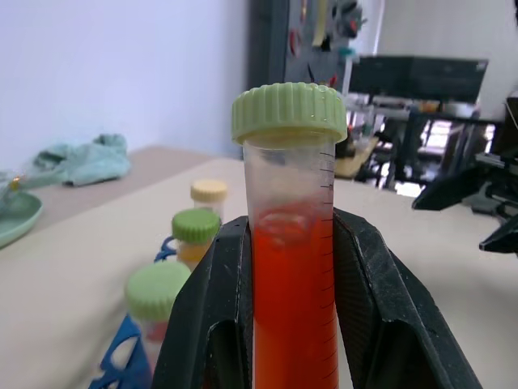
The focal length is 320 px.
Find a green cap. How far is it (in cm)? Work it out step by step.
Position in the image: (151, 289)
Endpoints: (138, 318), (167, 261)
Size in the image = √((167 - 138)² + (318 - 261)²) = 64 px
True size ≈ 3.1 cm
Distance from the camera = focal length · true size / size in the image = 320 · 3.1 / 64 = 15.5 cm
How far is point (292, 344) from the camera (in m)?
0.086
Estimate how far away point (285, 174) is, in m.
0.081
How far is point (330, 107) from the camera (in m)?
0.081
